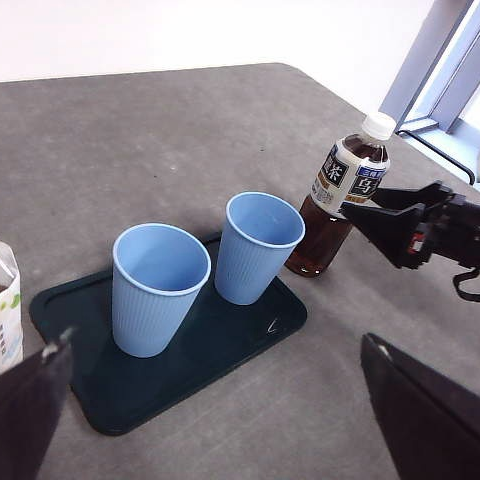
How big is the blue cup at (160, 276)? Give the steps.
True span: about 12.2 cm
Endpoints: (159, 352), (162, 224)
Apparent span = sqrt((162 - 159)^2 + (352 - 224)^2) = 128 px
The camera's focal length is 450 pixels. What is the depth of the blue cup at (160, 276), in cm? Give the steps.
Depth = focal length * true span / apparent span = 450 * 12.2 / 128 = 42.9 cm
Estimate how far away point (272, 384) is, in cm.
45.2
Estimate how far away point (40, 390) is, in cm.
10.4
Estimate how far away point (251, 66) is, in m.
1.06
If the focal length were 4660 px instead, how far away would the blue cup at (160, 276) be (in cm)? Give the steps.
Depth = focal length * true span / apparent span = 4660 * 12.2 / 128 = 444.2 cm
